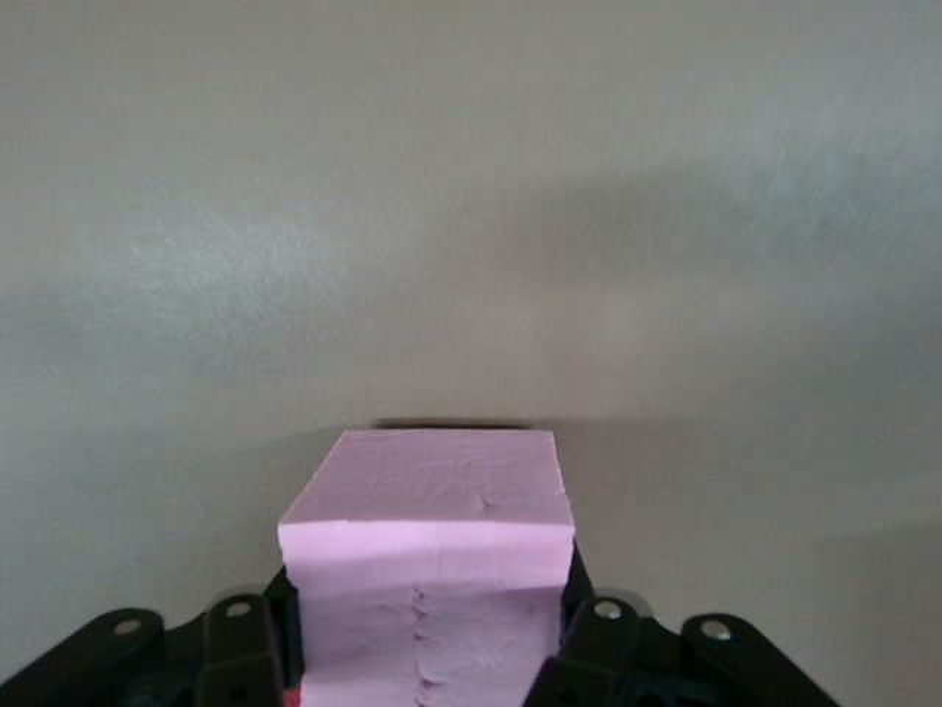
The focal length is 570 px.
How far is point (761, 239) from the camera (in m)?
0.170
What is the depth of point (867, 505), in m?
0.184
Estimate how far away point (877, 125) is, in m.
0.162
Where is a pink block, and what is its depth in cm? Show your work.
Location: (427, 538)
Edges: (287, 568), (567, 568)
Size in the image = 567 − 287 = 280 px
Physical size ≈ 6.1 cm
Depth = focal length × physical size / size in the image = 570 × 6.1 / 280 = 12.4 cm
